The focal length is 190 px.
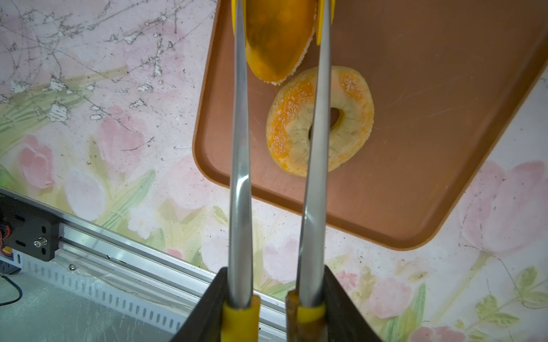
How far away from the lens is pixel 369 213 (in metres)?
0.211

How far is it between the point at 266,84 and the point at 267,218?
5.49 inches

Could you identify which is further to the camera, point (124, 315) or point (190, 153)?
point (124, 315)

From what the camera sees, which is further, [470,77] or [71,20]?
[71,20]

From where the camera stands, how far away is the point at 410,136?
0.610 ft

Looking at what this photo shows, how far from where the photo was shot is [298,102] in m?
0.155

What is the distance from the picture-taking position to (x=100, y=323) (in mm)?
306

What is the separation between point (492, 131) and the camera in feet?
0.574

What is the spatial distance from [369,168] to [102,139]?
12.01 inches

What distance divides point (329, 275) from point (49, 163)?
1.151 feet

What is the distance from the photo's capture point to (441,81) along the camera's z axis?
171 mm

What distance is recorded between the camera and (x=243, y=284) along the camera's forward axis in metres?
0.074

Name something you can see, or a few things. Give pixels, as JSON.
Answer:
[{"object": "golden bun", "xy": [278, 38]}, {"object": "ring-shaped bagel", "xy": [350, 118]}]

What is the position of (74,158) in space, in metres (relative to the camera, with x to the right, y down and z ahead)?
(-0.245, -0.010, 0.238)

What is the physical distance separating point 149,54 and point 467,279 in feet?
1.386

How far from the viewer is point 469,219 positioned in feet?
0.674

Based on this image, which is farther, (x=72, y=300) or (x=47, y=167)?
(x=72, y=300)

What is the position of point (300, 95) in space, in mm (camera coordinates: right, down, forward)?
(23, -54, 155)
